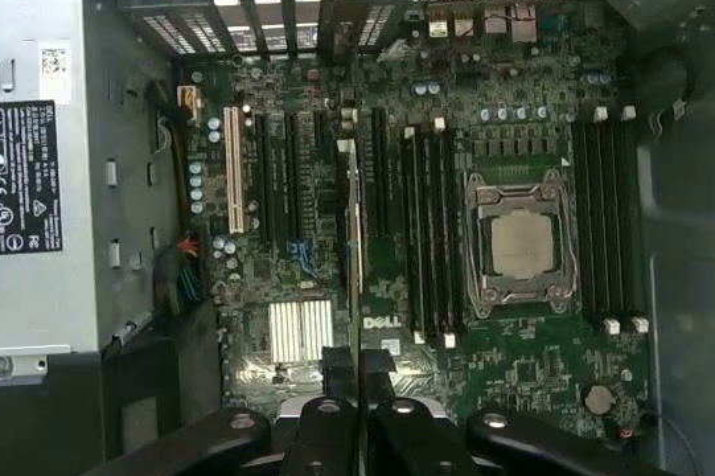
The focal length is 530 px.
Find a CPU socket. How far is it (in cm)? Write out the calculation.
Pixel: (522, 259)
Edges: (518, 186), (523, 302)
Apparent size = √((523 − 518)² + (302 − 186)²) = 116 px
Real size ≈ 8.2 cm
Depth = focal length × real size / apparent size = 530 × 8.2 / 116 = 37.5 cm
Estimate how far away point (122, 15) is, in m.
0.268
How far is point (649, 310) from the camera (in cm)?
37.0
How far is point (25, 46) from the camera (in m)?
0.222
